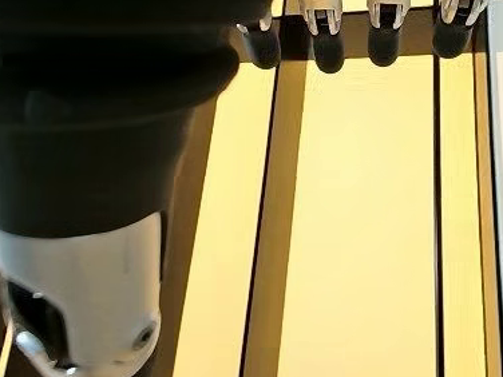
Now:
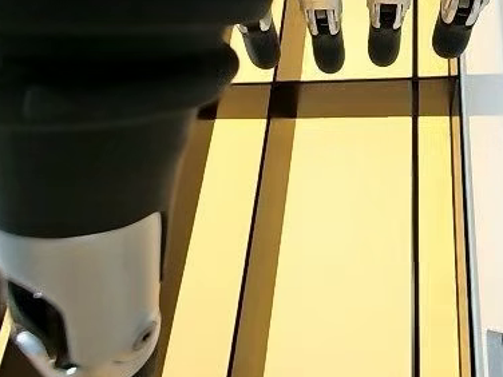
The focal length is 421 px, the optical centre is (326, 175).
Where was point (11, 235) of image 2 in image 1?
on the gripper
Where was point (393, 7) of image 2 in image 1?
on the gripper
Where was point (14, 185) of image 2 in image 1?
on the gripper
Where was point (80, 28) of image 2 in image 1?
on the gripper
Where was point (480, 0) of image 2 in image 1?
on the gripper
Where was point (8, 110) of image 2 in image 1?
on the gripper
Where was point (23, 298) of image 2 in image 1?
on the gripper
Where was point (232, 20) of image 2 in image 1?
on the gripper
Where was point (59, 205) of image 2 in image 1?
on the gripper
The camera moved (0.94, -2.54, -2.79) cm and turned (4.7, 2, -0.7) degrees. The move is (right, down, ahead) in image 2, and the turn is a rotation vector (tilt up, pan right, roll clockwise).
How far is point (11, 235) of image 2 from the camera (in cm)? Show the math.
Same point in image 1: it moves with the camera, so can't triangulate
Depth ~ 5.0 cm
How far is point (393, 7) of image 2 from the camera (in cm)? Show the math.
Same point in image 1: it moves with the camera, so can't triangulate
Depth ~ 15.2 cm
